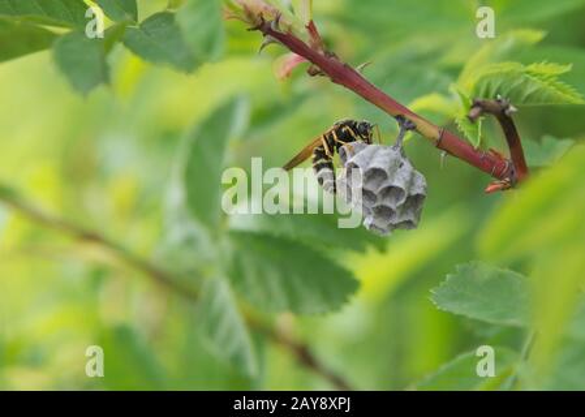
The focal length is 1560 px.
Report the depth value at the point at (224, 233). Measure in metres. Answer: Estimated at 0.405 m.
Determine whether the point at (229, 206) or the reddish branch located at (391, 104) is closer to the camera. Answer: The reddish branch located at (391, 104) sits closer.
Camera-to-wasp range? Measure in metres. Answer: Roughly 0.296 m.
From the camera's point of view, is the point at (566, 291) more than 0.3 m away? Answer: no
Give me the depth of the point at (583, 269). Measure in metres. Answer: About 0.211 m from the camera.
Q: distance between the point at (566, 291) and the wasp located at (331, 147)? Measure in metres. Answer: About 0.096 m, straight-line.
